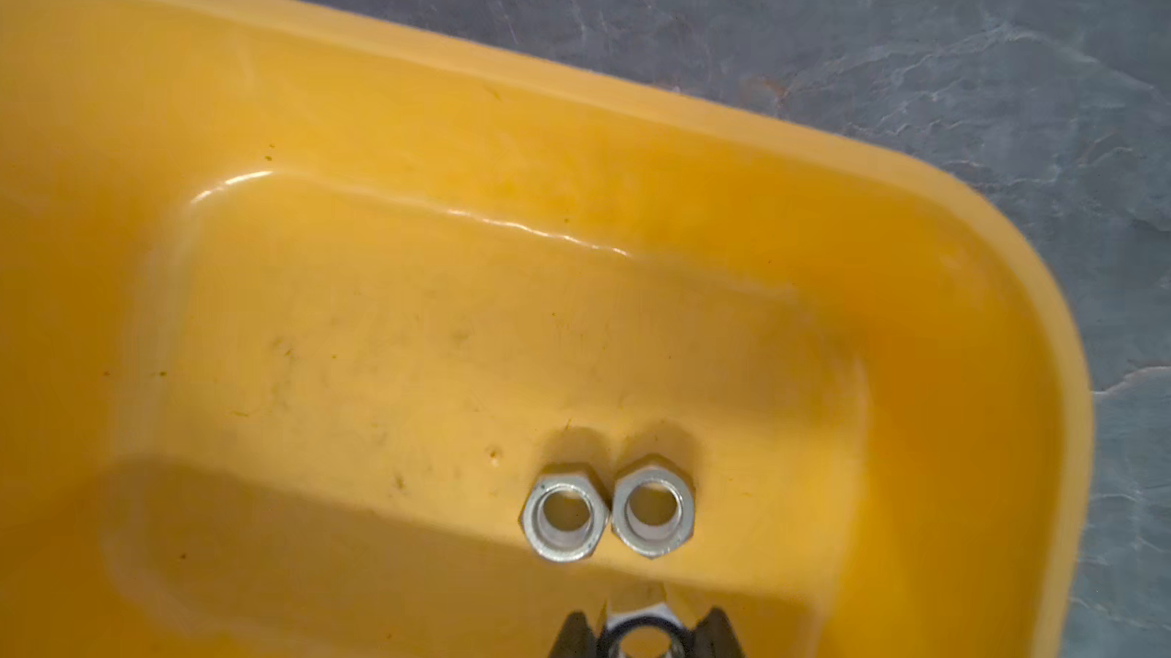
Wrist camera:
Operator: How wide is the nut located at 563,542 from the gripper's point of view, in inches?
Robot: 0.9 inches or so.
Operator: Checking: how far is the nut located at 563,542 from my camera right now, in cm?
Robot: 14.5 centimeters from the camera.
